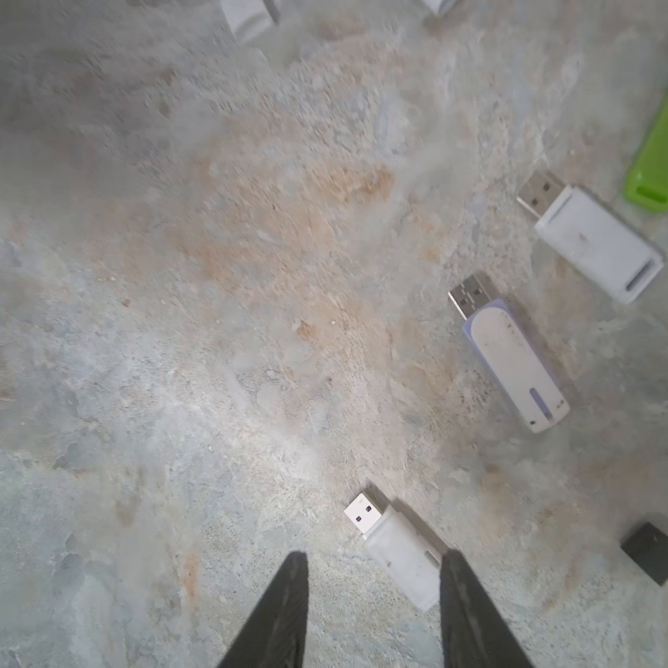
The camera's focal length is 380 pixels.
Q1. Looking down the gripper's axis, how far ahead of the tips is the white usb drive cover at 498,339? Measure in centimetres.
A1. 6.6 centimetres more.

Q2. need to line up on the white usb drive cover at 498,339, how much each way
Measure in centimetres.
A2. 4.6 centimetres right and 2.9 centimetres up, roughly.

